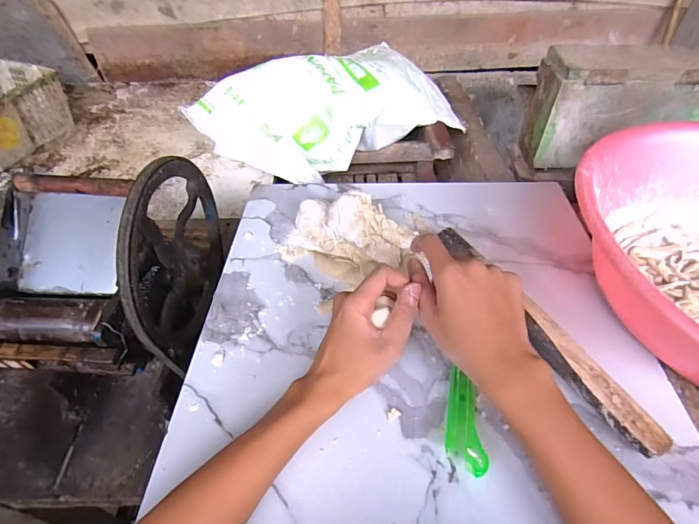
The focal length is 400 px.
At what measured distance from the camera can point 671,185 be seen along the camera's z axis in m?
0.548

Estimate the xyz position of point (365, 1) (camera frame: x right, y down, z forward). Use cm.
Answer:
(5.4, -90.1, 137.7)

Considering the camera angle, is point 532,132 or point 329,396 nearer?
point 329,396

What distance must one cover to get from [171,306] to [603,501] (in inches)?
19.15

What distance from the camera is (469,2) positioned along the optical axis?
4.633ft

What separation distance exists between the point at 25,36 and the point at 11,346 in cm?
142.0

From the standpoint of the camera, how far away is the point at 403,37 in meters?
1.469

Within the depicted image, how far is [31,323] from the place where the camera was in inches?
18.14

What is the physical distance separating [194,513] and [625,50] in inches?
44.27

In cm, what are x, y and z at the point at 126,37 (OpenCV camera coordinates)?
(-77.0, -77.6, 138.1)

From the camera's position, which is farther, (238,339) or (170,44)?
(170,44)

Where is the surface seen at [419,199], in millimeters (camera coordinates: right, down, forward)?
(108, -97, 620)

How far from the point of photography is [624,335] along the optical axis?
44.2cm

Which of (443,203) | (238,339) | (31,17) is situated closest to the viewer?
(238,339)

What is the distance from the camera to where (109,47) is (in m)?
1.393

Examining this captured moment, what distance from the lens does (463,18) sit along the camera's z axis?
1.444 meters

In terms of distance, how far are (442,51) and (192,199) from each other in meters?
1.313

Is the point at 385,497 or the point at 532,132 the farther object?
the point at 532,132

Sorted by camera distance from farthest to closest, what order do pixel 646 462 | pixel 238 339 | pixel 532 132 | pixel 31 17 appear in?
pixel 31 17
pixel 532 132
pixel 238 339
pixel 646 462

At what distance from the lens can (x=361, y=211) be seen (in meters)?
0.501

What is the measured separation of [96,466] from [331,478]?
1.362 ft

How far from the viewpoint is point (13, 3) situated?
4.157 ft

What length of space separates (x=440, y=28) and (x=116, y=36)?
113.8 cm
